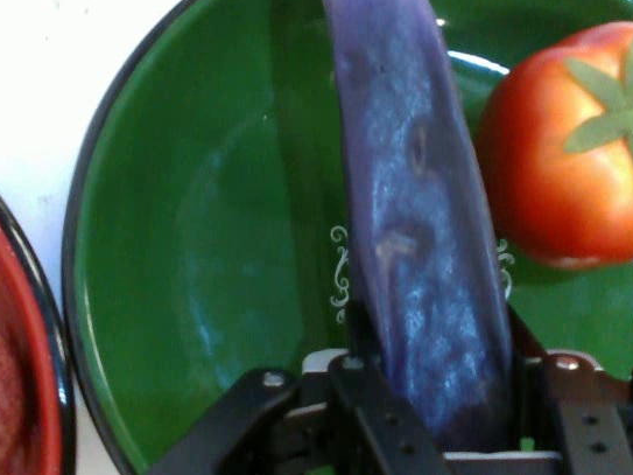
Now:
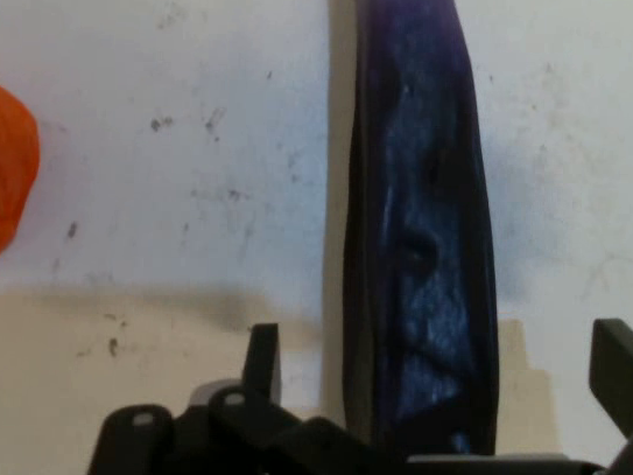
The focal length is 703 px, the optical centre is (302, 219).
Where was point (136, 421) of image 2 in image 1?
on the gripper
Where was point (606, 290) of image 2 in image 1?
out of view
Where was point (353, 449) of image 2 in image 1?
on the gripper
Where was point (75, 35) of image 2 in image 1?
out of view
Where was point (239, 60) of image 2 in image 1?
out of view
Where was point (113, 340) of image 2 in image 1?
out of view
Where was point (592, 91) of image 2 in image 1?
out of view
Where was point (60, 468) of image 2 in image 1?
out of view
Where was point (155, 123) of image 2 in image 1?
out of view
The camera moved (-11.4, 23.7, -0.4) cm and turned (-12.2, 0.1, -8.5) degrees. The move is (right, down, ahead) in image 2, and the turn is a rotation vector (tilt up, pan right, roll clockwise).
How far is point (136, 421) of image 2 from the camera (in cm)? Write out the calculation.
Match in image 1: it moves with the camera, so can't triangulate
Depth by eye ≈ 11.9 cm
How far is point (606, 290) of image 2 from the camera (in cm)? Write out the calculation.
Match in image 1: out of view, so can't triangulate
Depth by eye ≈ 23.2 cm
